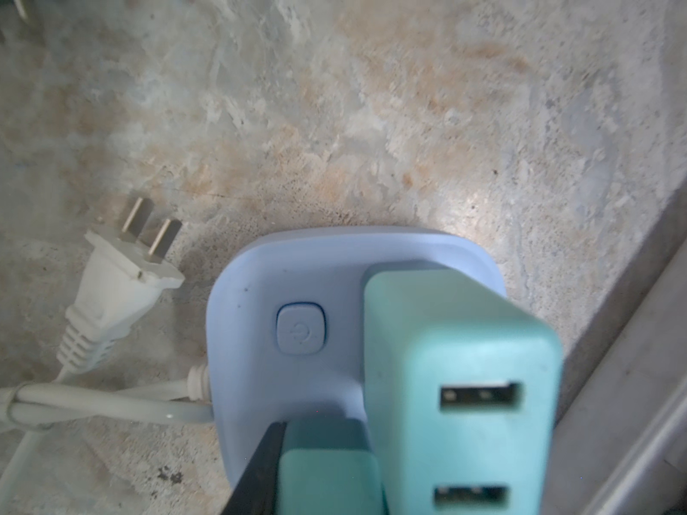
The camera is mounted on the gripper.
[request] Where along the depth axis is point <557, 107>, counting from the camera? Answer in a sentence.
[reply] From the viewpoint of this photo, point <557, 107> is 0.121 metres away.
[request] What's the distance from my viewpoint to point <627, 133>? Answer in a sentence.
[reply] The scene depth at point <627, 133> is 0.127 metres.
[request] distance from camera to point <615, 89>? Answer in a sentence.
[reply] In this image, the depth of point <615, 89> is roughly 0.123 metres.
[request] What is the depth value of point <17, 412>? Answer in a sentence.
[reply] The distance from the camera to point <17, 412> is 0.083 metres.
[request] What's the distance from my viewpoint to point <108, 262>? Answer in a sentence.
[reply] From the viewpoint of this photo, point <108, 262> is 0.085 metres away.
